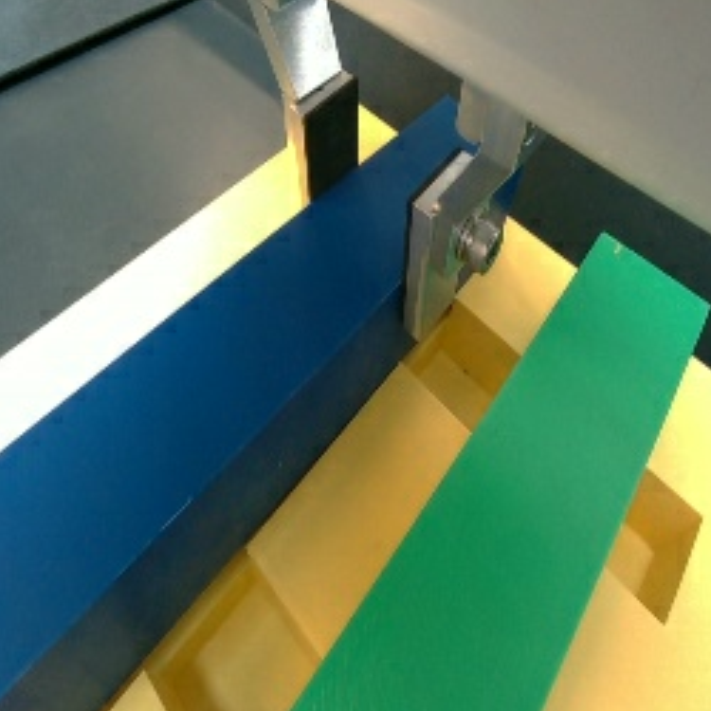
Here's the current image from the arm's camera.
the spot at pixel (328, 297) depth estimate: 122 mm
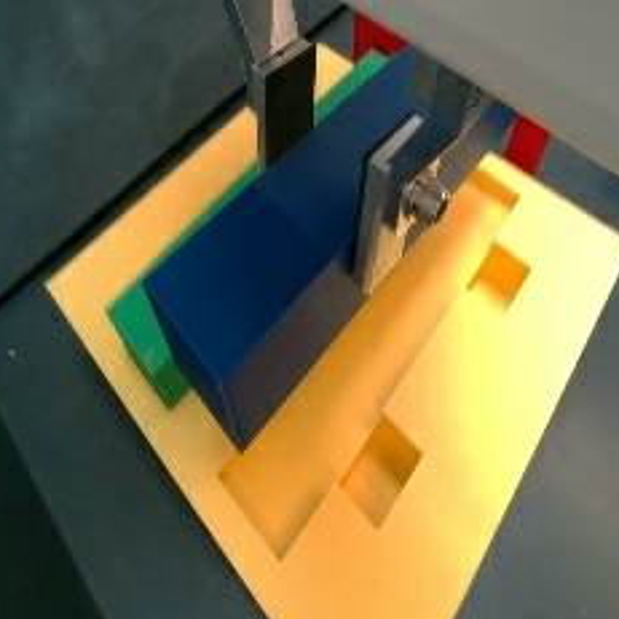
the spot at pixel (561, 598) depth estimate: 206 mm
